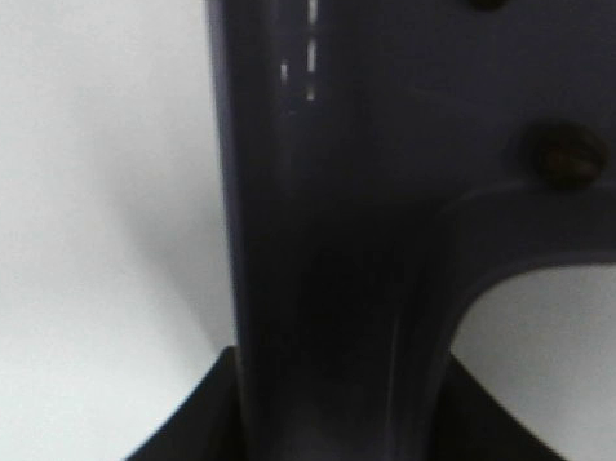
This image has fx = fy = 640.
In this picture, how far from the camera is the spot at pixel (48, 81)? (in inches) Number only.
4.1

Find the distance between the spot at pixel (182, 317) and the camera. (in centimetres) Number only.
12.3

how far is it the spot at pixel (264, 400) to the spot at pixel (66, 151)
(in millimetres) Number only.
53

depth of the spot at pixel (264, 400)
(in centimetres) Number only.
10.7

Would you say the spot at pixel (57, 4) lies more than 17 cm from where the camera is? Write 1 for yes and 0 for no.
0

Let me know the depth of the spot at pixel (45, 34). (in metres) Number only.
0.099

